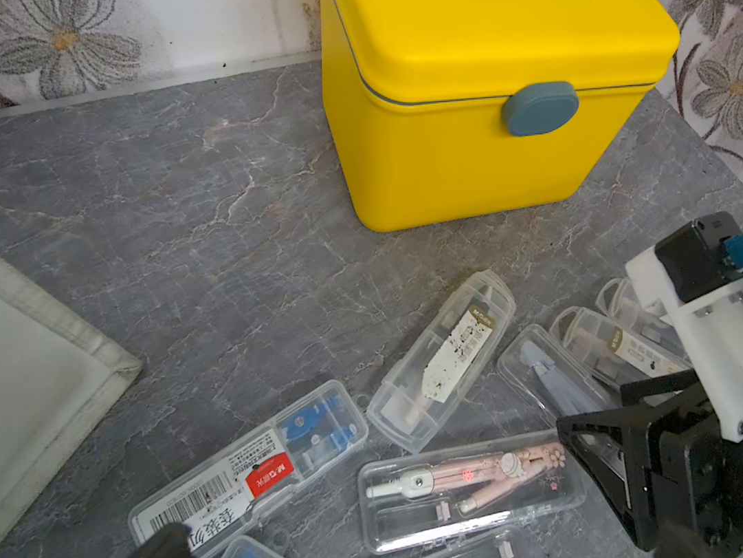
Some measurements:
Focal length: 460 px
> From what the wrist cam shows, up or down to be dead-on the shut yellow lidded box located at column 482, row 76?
up
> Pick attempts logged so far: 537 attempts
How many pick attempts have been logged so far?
So far, 537 attempts have been logged.
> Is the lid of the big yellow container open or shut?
The lid is shut.
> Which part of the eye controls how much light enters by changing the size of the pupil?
The iris
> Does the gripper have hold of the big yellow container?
No, the gripper's black jaws are well away from it, down at the right.
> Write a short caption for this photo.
Yellow box and clear cases on a grey surface
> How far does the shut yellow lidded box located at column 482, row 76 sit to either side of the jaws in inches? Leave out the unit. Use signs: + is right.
+1.2
